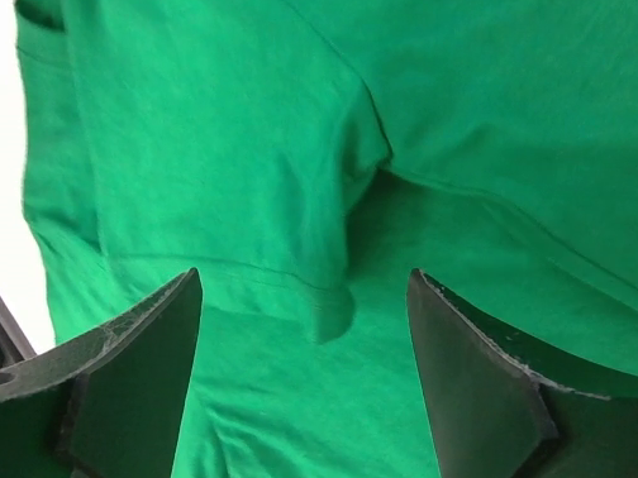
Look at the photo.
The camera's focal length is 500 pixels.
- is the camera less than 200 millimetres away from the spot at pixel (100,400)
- Yes.
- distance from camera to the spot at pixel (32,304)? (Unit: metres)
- 0.350 metres.
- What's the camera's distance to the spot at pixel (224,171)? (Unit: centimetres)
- 21.5 centimetres.
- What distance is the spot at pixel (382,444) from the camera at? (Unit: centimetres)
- 20.3 centimetres.
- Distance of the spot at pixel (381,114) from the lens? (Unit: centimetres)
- 16.2 centimetres.
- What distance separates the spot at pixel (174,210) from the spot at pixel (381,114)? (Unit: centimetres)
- 12.1 centimetres.
